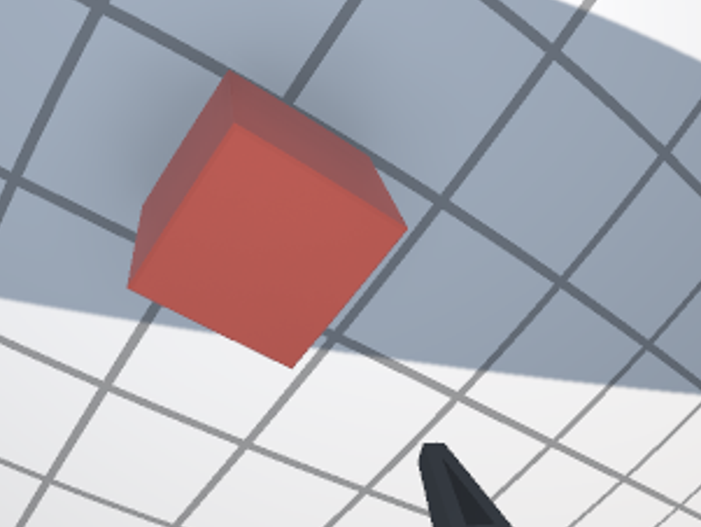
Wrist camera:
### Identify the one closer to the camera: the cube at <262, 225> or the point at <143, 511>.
cube at <262, 225>

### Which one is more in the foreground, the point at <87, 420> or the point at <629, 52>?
point at <629, 52>

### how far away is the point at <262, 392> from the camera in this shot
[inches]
9.8

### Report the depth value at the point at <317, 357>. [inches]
9.7

